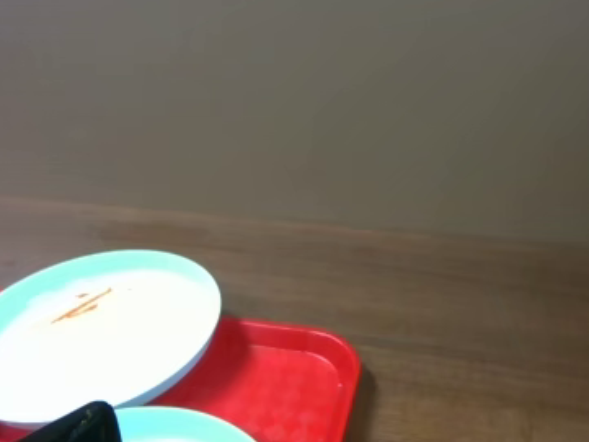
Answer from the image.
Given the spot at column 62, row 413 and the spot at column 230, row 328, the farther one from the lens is the spot at column 230, row 328.
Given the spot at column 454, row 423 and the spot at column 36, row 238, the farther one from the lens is the spot at column 36, row 238.
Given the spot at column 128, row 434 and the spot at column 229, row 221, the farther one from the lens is the spot at column 229, row 221.
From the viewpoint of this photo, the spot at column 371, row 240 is 59 cm away.
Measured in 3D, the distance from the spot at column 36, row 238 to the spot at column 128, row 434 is 37 cm.
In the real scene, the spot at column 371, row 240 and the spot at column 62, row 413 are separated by 34 cm, point to point.
